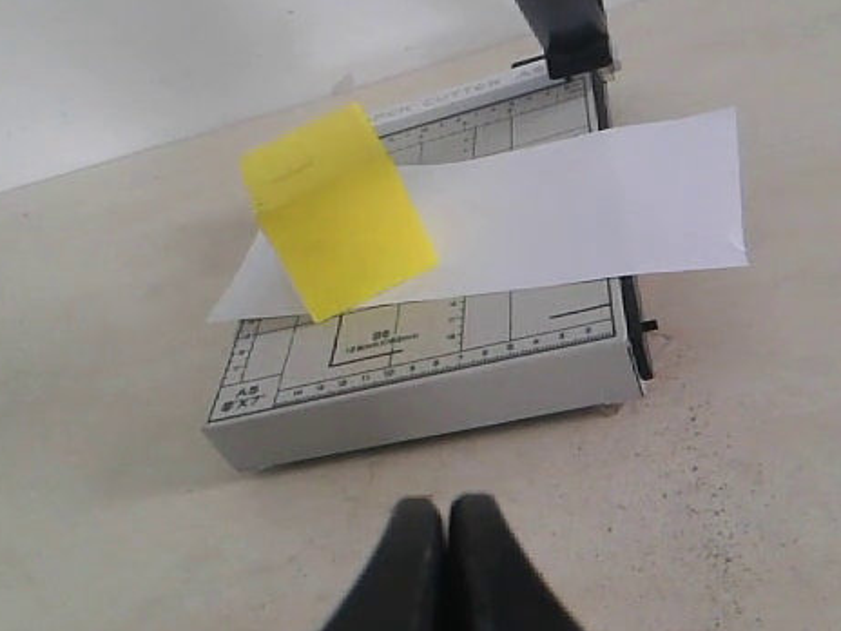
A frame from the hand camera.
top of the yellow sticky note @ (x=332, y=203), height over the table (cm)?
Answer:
9.9
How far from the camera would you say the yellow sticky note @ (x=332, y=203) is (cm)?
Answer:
36.4
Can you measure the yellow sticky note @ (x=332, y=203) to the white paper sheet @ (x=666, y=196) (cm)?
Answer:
13.7
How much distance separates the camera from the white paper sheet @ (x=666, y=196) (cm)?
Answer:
36.9
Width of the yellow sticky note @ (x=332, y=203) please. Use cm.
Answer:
5.9
